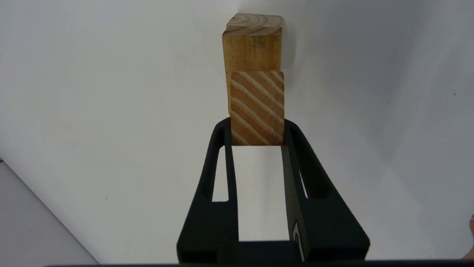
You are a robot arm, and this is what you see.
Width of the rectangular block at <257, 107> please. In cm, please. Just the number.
2.4
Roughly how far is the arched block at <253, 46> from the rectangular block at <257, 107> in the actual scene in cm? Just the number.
2.6
